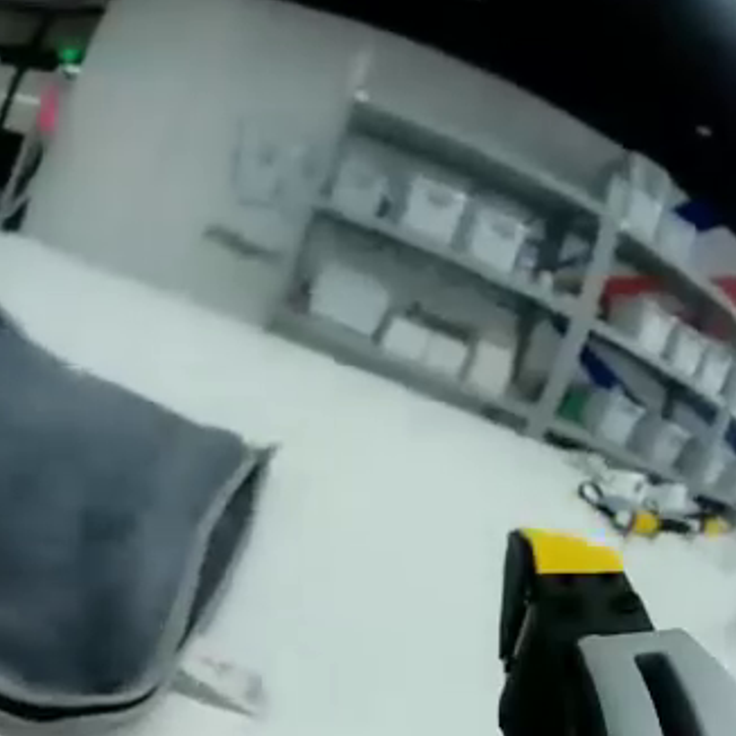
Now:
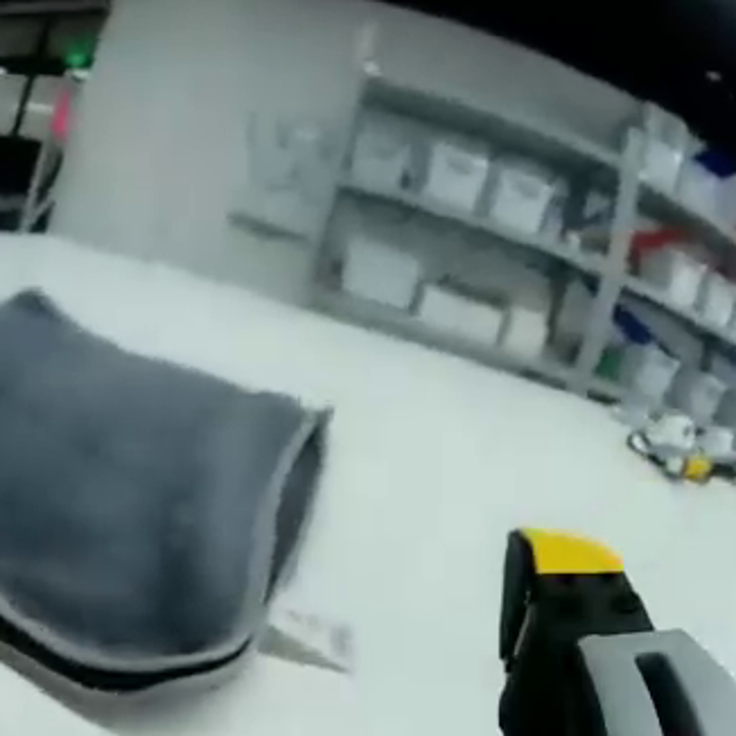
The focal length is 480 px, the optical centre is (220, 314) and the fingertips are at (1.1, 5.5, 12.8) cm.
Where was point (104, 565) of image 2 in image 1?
[34, 598]
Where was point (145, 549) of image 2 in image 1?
[77, 583]
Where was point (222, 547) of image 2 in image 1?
[153, 584]
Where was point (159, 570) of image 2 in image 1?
[87, 605]
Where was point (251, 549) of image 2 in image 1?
[176, 591]
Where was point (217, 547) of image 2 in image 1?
[148, 584]
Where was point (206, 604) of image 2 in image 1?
[132, 642]
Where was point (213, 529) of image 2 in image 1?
[146, 565]
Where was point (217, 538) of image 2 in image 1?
[149, 574]
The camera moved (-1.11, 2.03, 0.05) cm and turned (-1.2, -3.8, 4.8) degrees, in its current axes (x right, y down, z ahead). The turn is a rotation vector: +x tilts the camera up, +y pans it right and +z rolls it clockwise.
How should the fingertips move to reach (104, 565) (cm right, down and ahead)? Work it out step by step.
Same point in image 1: (34, 598)
Lens distortion: too large to triangulate
Depth by eye: about 17.5 cm
Right of the camera: about -4.8 cm
Down from the camera: about 10.4 cm
From the fingertips = (right, down, depth) - fingertips = (-4.8, 10.4, 17.5) - (1.1, 5.5, 12.8) = (-5.9, 4.9, 4.7) cm
Between the fingers? no
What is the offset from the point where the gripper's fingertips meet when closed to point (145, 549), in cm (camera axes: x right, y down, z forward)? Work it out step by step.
Same point in image 1: (77, 583)
Lens distortion: too large to triangulate
Depth by eye: about 19.3 cm
Right of the camera: about -3.3 cm
Down from the camera: about 10.5 cm
From the fingertips = (right, down, depth) - fingertips = (-3.3, 10.5, 19.3) - (1.1, 5.5, 12.8) = (-4.4, 5.0, 6.5) cm
Between the fingers? no
